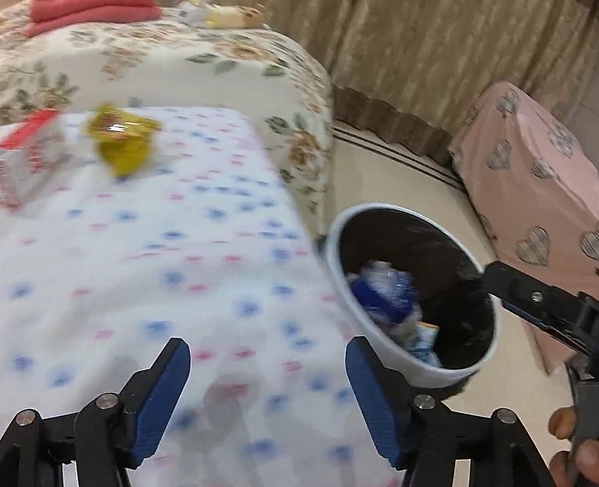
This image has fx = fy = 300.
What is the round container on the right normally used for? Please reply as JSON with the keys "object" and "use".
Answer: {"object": "trash bin", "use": "holding rubbish until it is thrown out"}
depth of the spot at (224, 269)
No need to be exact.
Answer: The spot at (224, 269) lies at roughly 18 cm from the camera.
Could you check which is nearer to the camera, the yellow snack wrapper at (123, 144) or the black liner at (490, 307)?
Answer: Of the yellow snack wrapper at (123, 144) and the black liner at (490, 307), the camera is closer to the yellow snack wrapper.
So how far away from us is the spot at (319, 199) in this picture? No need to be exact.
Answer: The spot at (319, 199) lies at roughly 83 cm from the camera.
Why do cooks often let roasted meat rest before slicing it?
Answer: Resting helps the meat hold on to its juices when it is cut.
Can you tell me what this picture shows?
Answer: A robot gripper hovers over a table with a spotted white cover, with a bin of rubbish beside it and a flowery-covered piece of furniture behind.
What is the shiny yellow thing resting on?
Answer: The spotted white cover
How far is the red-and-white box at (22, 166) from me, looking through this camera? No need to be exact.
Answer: The estimated depth of the red-and-white box at (22, 166) from the camera is 16 cm.
